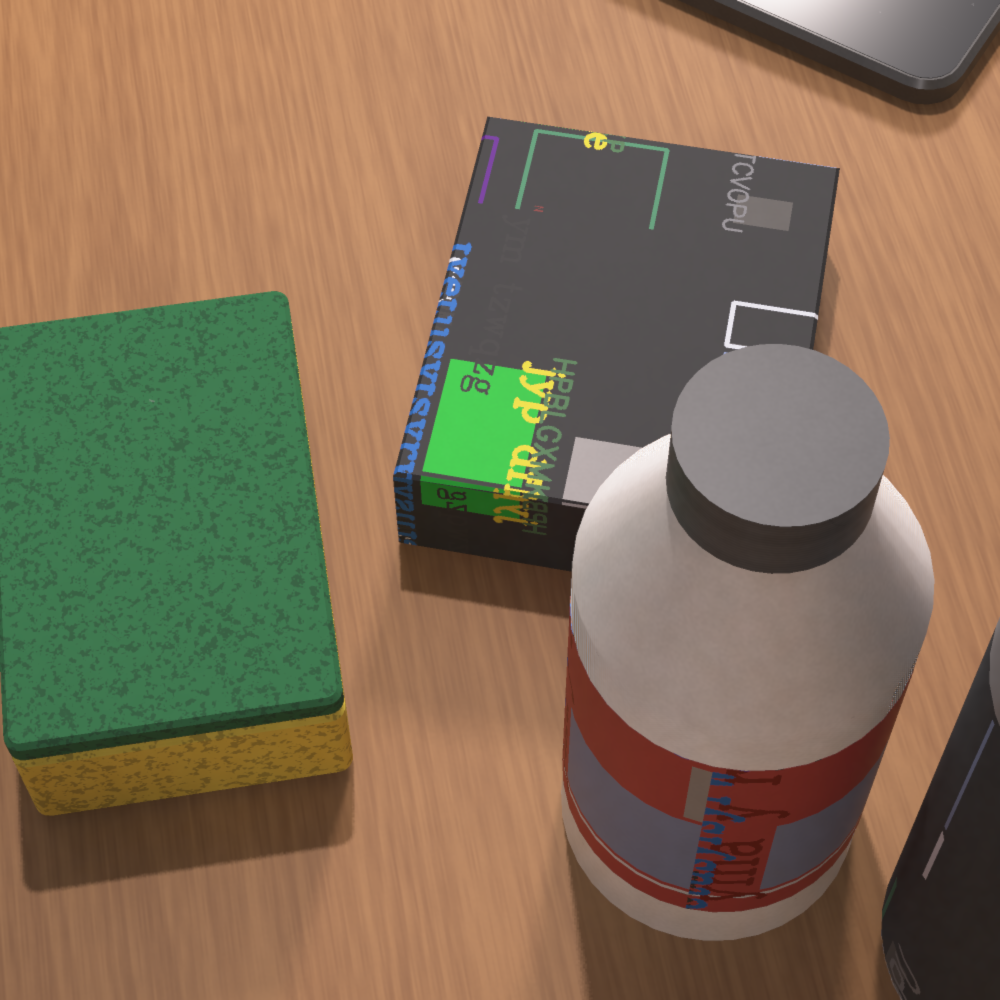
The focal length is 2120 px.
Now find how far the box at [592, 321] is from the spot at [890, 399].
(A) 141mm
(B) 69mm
(B)
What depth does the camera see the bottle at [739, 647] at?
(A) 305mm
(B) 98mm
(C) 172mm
(A)
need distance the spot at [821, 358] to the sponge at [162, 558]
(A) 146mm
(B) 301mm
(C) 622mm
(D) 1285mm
(A)
